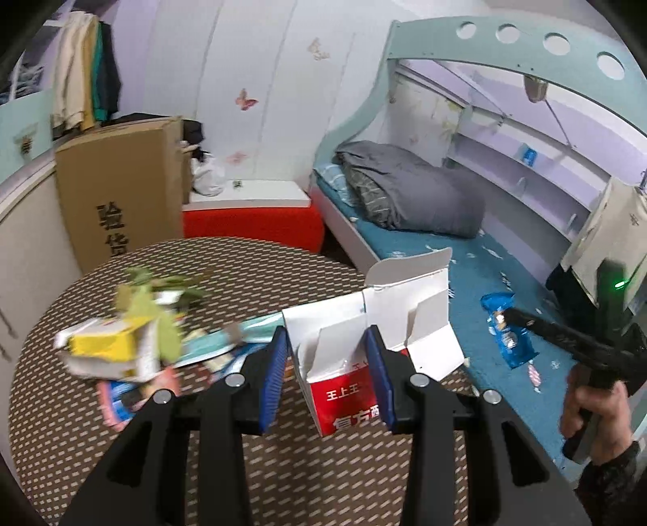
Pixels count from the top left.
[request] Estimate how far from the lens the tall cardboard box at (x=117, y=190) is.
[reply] Approx. 54.6 cm.
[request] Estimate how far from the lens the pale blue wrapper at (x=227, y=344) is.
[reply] Approx. 21.4 cm.
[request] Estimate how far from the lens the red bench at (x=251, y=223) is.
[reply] Approx. 121.8 cm.
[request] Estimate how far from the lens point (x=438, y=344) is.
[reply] Approx. 13.8 cm.
